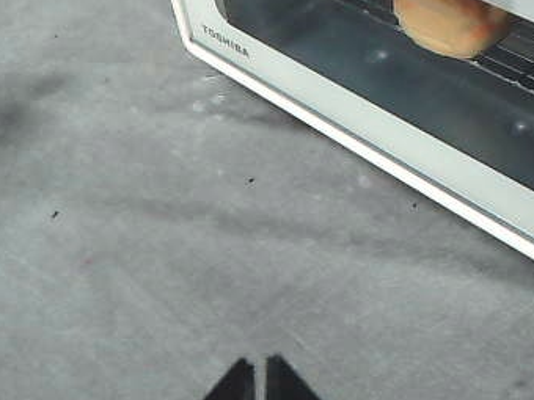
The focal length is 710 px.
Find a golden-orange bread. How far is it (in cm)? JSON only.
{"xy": [443, 21], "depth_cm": 32.5}
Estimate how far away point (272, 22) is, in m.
0.462
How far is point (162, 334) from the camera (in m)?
0.381
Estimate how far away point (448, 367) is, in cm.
34.9
